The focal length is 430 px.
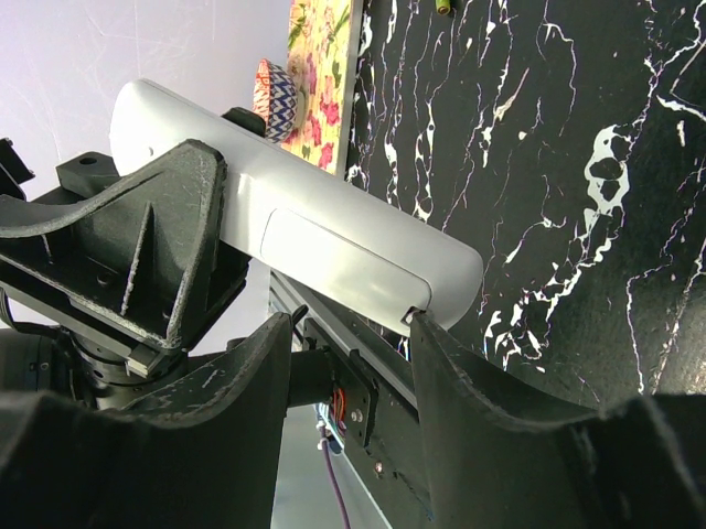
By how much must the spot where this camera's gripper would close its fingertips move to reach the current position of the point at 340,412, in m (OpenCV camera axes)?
(-0.018, 0.143, 0.339)

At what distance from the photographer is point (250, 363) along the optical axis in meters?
0.099

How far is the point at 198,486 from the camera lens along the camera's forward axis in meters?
0.062

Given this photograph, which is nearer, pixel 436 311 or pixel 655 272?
pixel 436 311

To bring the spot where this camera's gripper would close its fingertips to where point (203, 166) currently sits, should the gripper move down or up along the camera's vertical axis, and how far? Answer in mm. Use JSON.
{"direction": "up", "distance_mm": 51}

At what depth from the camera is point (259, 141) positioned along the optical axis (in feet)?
0.475

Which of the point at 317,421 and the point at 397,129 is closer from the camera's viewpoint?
the point at 397,129

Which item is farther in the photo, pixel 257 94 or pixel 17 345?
pixel 257 94

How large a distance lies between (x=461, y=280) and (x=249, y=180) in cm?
7.7

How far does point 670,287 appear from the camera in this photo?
190 mm

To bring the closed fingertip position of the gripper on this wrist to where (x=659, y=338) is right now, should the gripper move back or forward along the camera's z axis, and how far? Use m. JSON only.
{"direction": "forward", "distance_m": 0.046}

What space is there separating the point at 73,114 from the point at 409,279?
0.636 meters

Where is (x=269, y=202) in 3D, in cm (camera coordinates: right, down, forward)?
(-2.9, -2.2, 14.3)

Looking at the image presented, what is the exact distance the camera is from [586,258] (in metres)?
0.227

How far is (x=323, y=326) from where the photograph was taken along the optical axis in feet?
1.799

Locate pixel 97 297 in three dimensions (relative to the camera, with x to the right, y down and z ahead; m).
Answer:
(-0.101, 0.011, 0.167)

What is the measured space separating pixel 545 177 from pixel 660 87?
6.9 centimetres

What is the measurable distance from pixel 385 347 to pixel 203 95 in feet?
1.551

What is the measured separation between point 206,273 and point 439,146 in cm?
23.6

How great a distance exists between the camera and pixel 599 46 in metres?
0.218

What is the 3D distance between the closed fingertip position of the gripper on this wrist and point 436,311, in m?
0.029

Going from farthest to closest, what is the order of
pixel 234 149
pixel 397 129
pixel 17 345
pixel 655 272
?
pixel 397 129 > pixel 17 345 > pixel 655 272 > pixel 234 149

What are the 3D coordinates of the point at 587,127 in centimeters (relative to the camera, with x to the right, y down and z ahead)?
(12.1, -7.5, 22.5)

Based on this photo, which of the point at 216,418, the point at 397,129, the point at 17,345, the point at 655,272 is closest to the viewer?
the point at 216,418

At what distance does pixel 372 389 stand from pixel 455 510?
0.352 meters

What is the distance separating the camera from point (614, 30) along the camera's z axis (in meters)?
0.210

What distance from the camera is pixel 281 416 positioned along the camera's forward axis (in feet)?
0.417
